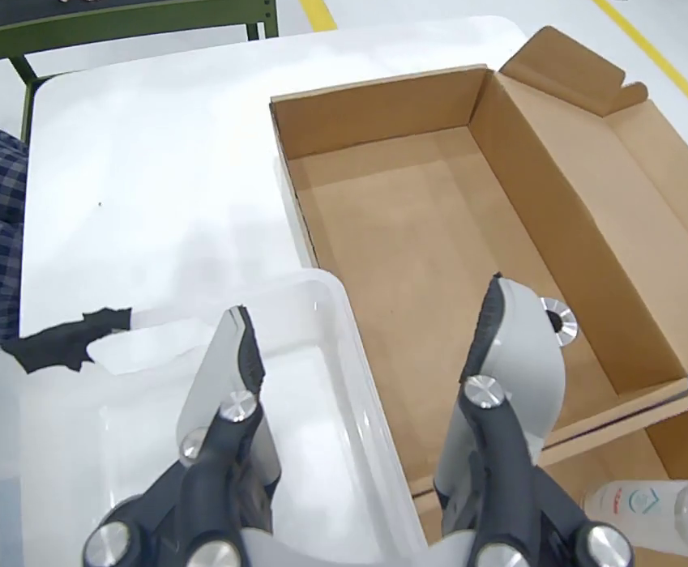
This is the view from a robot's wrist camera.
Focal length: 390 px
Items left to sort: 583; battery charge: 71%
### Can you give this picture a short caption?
Gripper above a workbench with containers

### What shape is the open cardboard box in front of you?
The cardboard box is rectangular.

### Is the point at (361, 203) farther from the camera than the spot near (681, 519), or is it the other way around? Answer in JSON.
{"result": "point at (361, 203)"}

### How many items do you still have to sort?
583 items

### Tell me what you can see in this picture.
My gripper's two grey fingers are over a white table with an open, empty cardboard box, a white plastic bin, and a white bottle lying at the lower right.

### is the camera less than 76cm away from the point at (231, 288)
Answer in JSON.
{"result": true}

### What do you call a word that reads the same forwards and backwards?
A palindrome

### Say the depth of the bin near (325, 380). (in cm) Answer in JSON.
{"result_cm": 29.5}

